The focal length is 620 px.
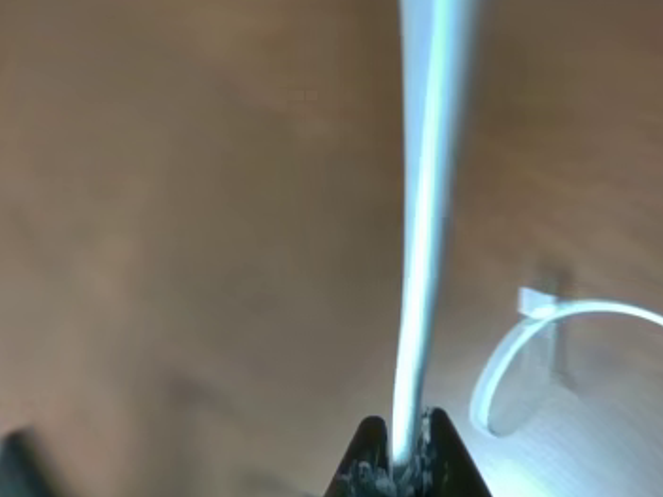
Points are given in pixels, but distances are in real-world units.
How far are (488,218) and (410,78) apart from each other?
4.12 inches

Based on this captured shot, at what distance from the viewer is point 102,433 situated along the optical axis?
0.513m

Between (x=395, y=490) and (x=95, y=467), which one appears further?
(x=95, y=467)

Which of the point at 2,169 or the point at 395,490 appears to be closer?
the point at 395,490

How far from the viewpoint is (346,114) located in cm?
39.6

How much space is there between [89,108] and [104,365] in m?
0.229

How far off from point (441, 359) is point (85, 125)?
0.403m

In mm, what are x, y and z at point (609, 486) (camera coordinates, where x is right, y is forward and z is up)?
(132, 278, -113)

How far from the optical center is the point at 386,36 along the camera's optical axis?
38.4 centimetres

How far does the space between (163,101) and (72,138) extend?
0.407 feet

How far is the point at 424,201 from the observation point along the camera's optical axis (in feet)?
1.178

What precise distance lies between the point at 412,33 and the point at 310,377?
224 mm

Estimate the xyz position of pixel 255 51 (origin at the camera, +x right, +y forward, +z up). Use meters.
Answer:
(-0.053, 0.451, 0.142)

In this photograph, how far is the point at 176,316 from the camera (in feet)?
1.552

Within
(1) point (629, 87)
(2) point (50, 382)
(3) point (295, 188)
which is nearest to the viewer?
(1) point (629, 87)

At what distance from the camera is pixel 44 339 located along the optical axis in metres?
0.578

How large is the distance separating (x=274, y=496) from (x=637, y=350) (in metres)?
0.246

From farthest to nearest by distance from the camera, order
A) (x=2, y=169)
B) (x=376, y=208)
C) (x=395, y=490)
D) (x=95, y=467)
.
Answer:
(x=2, y=169) > (x=95, y=467) > (x=376, y=208) > (x=395, y=490)

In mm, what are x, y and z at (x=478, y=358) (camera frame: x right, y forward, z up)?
(80, 325, -59)

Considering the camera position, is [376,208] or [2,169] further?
[2,169]

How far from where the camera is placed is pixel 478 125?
338 mm

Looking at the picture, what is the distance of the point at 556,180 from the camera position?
1.012 ft

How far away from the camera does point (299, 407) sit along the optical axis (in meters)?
0.395
